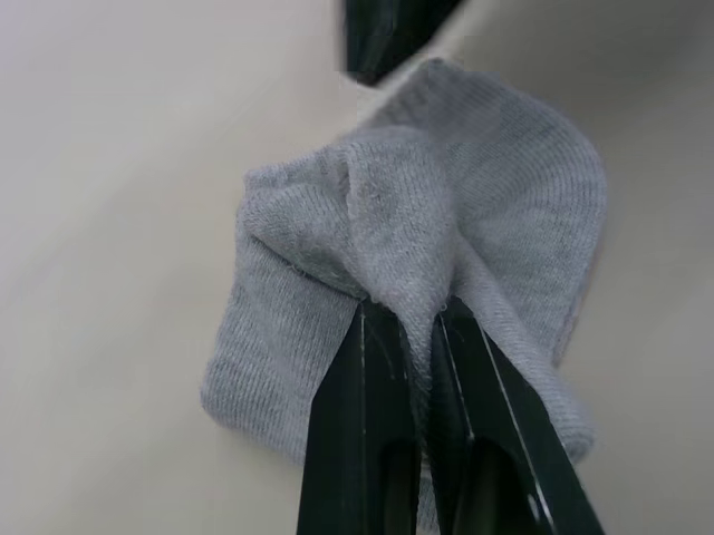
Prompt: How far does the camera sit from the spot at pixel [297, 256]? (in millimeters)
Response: roughly 102 millimeters

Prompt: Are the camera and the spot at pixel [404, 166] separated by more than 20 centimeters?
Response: no

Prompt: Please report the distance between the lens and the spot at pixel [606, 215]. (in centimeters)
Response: roughly 10.9 centimeters

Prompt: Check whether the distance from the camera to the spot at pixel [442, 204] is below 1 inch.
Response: no

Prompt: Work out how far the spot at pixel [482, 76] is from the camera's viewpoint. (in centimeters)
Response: roughly 11.6 centimeters

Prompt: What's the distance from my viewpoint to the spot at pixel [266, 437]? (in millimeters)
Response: roughly 102 millimeters

